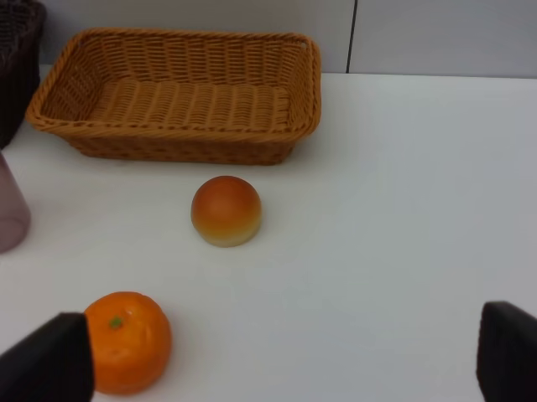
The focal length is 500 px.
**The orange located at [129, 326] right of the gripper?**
no

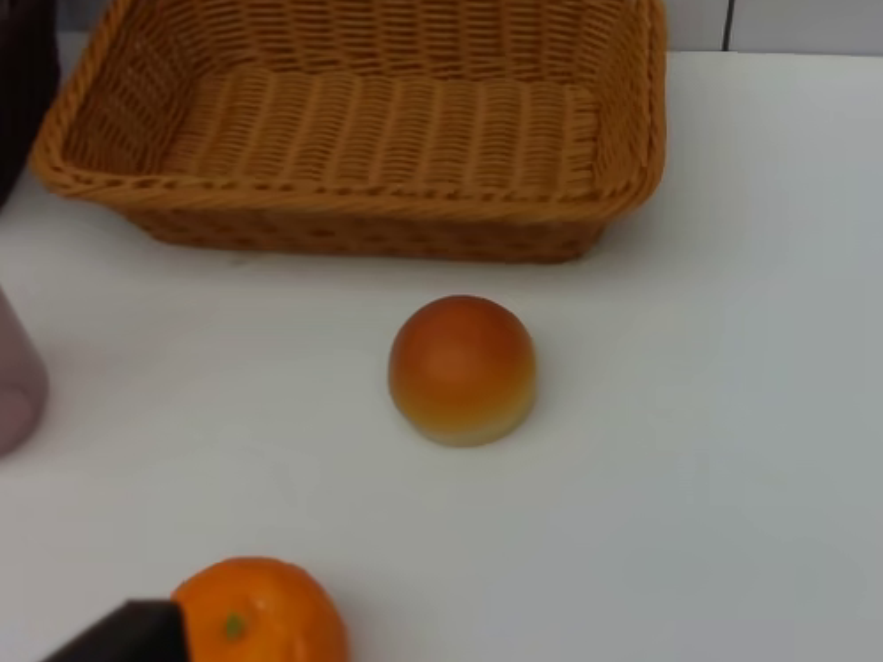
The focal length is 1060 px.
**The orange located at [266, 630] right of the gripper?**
no

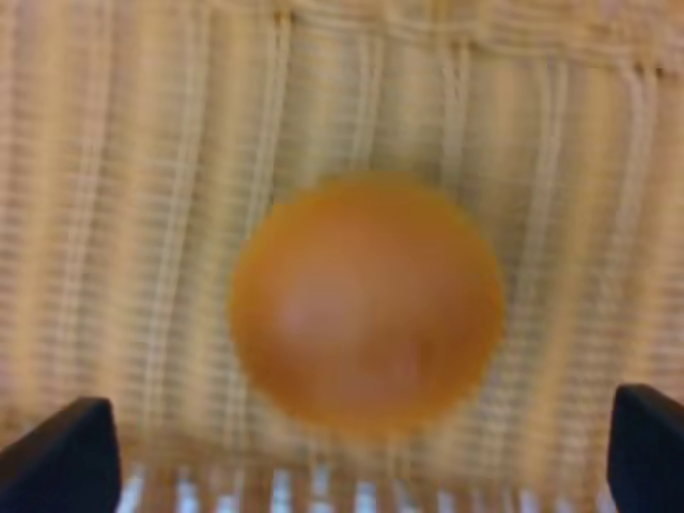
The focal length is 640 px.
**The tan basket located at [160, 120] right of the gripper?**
no

